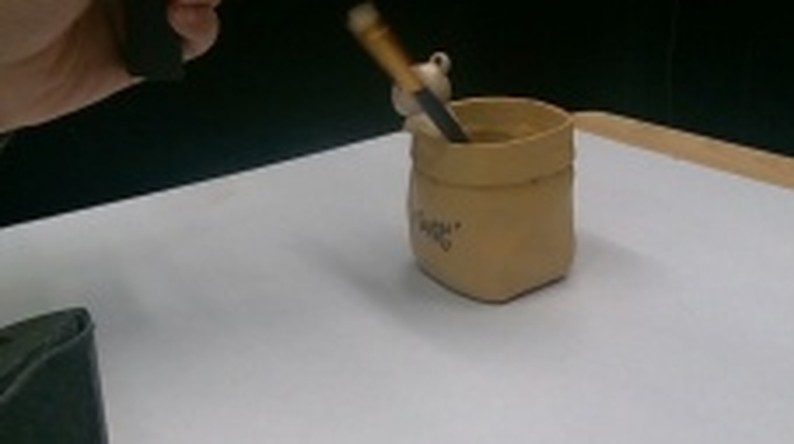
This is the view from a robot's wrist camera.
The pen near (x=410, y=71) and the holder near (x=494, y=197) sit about 0.070 m from each other.
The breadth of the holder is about 0.075 m.
